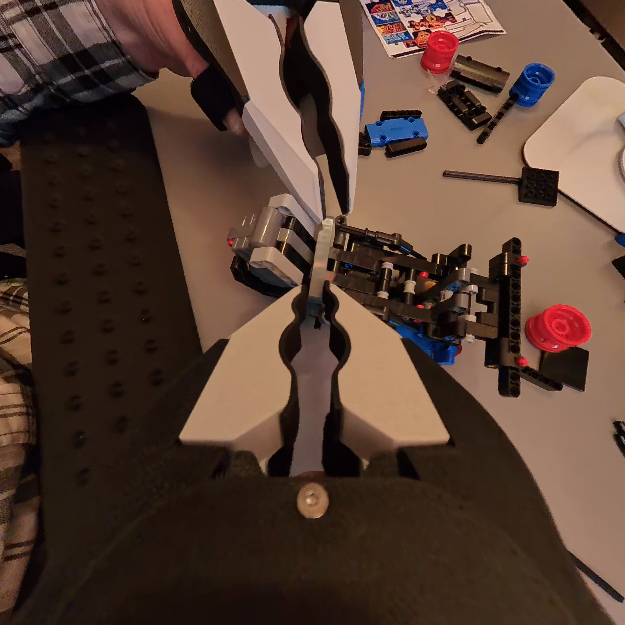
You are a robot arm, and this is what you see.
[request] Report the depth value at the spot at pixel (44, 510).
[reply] About 15.4cm.
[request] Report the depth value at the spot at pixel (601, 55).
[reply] About 29.9cm.
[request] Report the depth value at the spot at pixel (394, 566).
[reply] About 4.2cm.
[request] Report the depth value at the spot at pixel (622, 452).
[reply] About 18.7cm.
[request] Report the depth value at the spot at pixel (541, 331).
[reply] About 19.5cm.
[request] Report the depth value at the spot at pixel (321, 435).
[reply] About 18.7cm.
